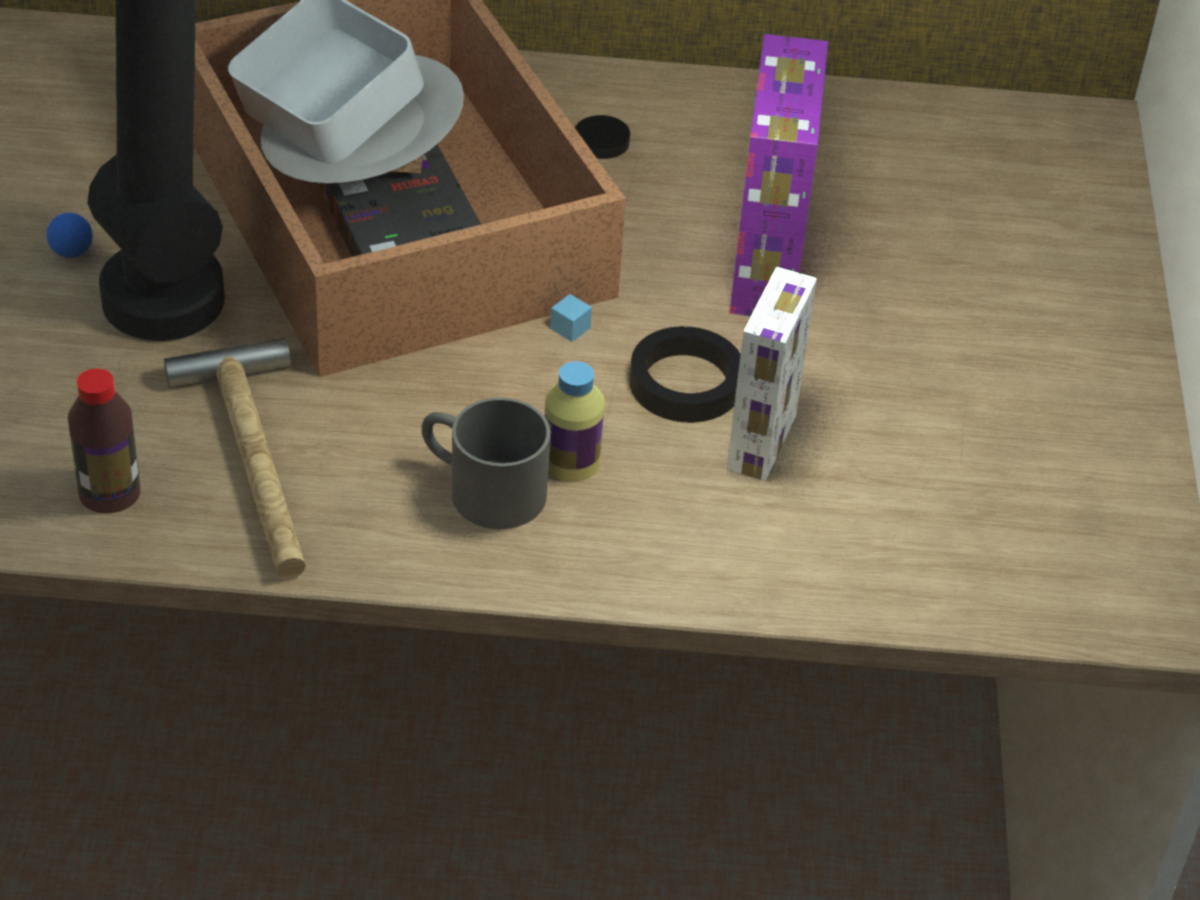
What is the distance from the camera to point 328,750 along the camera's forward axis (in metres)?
3.016

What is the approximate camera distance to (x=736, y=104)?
2.511 meters

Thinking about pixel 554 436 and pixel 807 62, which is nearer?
pixel 554 436

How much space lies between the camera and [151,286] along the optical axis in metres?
2.187

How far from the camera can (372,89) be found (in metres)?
2.270

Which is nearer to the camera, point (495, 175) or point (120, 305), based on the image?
point (120, 305)

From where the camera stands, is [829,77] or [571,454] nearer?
[571,454]

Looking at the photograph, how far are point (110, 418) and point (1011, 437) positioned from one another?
0.799 meters

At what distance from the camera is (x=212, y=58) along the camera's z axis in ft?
7.805

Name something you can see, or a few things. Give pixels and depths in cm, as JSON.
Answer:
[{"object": "box", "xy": [779, 165], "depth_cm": 214.6}]

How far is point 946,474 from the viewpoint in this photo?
2.137 m

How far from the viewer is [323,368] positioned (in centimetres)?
217.9

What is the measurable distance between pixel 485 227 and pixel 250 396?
0.258 m

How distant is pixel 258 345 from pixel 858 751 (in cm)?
119.3

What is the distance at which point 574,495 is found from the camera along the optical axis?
2095 mm

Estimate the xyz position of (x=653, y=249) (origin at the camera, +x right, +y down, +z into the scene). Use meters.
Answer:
(0.052, -0.195, 2.337)

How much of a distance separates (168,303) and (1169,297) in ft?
3.118

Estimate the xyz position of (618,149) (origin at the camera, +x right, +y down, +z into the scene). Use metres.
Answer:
(0.019, -0.304, 2.431)
